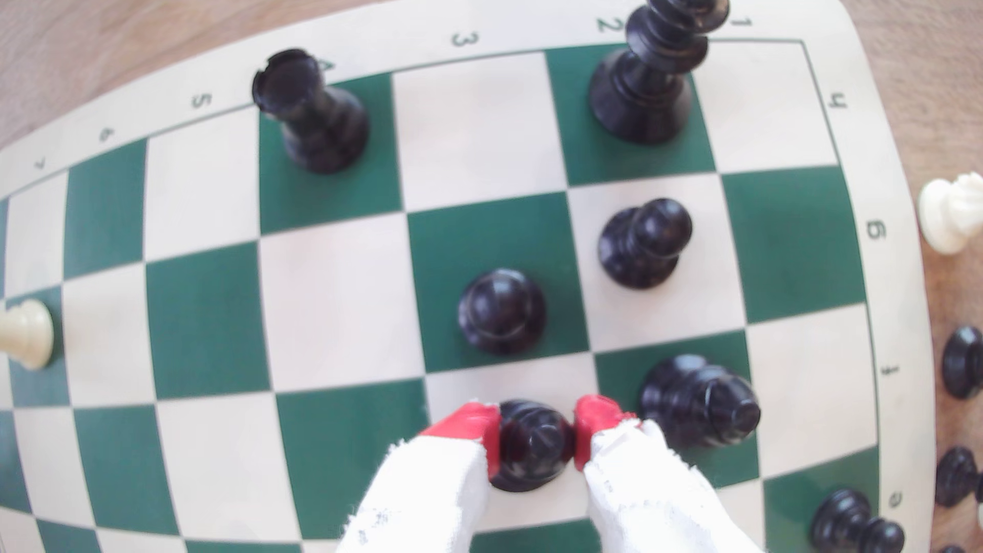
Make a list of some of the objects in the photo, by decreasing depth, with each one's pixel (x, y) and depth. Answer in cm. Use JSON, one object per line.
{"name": "green and white chessboard", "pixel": [244, 335], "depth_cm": 14.0}
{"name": "white chess piece", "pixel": [950, 214], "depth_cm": 13.1}
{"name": "white chess piece", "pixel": [26, 328], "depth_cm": 12.7}

